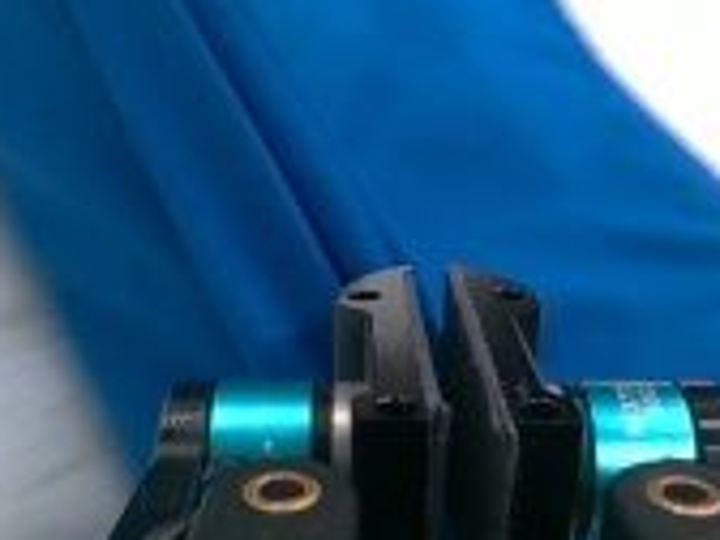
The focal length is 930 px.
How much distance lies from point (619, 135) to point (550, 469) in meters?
0.249

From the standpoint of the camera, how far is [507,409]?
8.4cm

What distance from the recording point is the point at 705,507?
73 millimetres

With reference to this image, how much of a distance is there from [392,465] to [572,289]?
18.4 centimetres

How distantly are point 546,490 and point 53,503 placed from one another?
11.0 centimetres

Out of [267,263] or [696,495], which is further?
[267,263]

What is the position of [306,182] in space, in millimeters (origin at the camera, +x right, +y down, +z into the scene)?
(-8, -13, 140)

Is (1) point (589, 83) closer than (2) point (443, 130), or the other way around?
(2) point (443, 130)

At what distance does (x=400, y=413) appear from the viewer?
0.085 metres

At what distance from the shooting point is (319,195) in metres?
0.139

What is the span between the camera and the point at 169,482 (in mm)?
83

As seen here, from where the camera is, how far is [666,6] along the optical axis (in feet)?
1.433

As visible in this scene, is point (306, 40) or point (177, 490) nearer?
point (177, 490)

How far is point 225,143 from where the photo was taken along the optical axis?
133 mm

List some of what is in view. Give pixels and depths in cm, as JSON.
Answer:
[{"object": "blue fabric", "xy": [555, 105], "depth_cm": 30.5}]

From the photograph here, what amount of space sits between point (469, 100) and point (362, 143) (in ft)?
0.153

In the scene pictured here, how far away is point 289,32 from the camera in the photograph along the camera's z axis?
275 mm

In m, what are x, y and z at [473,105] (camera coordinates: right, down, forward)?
(0.035, -0.050, 0.289)
